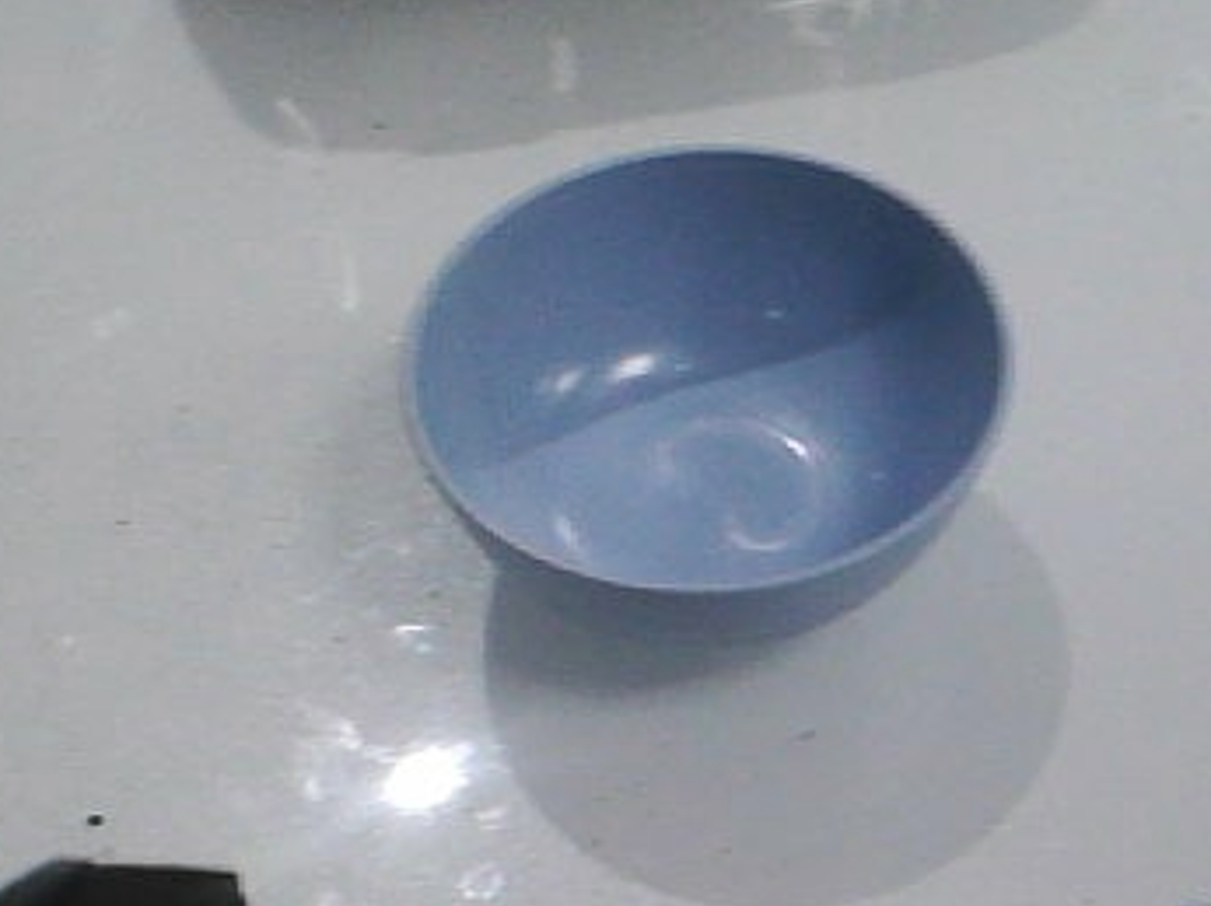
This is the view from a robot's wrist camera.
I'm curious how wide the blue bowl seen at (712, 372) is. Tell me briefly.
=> The real width of the blue bowl seen at (712, 372) is roughly 5.1 inches.
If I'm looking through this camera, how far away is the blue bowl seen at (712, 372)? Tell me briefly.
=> The camera sees the blue bowl seen at (712, 372) at a depth of 17.3 inches.
